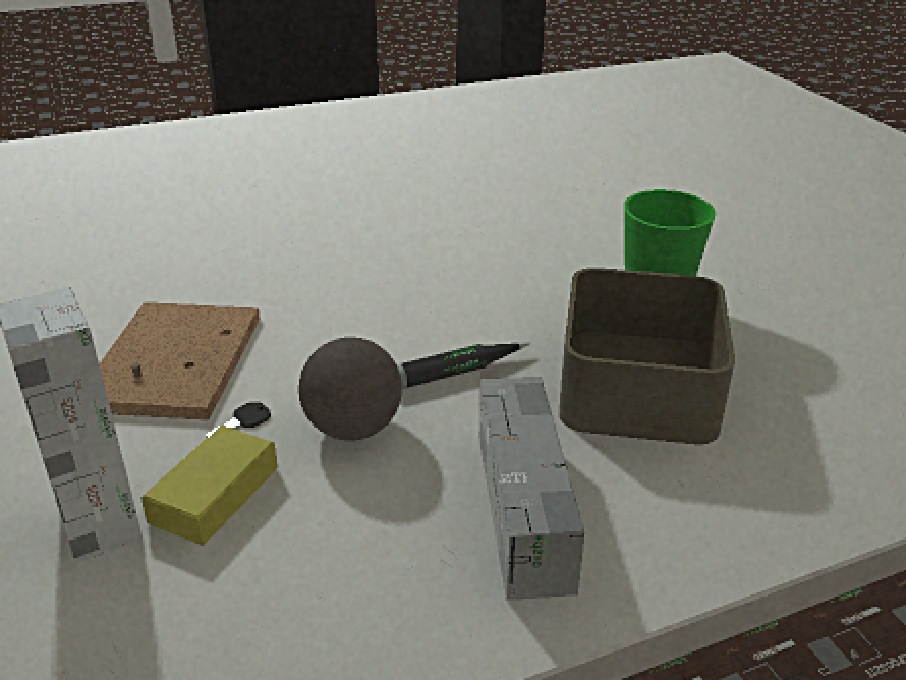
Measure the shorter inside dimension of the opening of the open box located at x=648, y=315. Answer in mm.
approx. 101 millimetres
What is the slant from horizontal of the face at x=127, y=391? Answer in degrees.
approx. 1 degree
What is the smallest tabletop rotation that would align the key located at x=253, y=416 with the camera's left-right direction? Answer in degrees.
approx. 43 degrees
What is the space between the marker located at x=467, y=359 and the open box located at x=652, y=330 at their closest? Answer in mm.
approx. 26 millimetres
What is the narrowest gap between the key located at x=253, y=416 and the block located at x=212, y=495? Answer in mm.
approx. 15 millimetres
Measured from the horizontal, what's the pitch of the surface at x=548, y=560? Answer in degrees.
approx. 90 degrees
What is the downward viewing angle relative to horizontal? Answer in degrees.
approx. 34 degrees
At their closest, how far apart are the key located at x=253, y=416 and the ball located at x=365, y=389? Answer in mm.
approx. 33 millimetres
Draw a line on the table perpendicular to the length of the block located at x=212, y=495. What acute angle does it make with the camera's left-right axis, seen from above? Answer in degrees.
approx. 26 degrees
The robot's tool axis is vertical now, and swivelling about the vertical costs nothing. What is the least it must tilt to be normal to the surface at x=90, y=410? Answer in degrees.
approx. 90 degrees
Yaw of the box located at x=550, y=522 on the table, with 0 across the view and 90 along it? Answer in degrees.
approx. 85 degrees
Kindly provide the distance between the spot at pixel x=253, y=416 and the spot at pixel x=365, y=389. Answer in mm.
approx. 100 millimetres
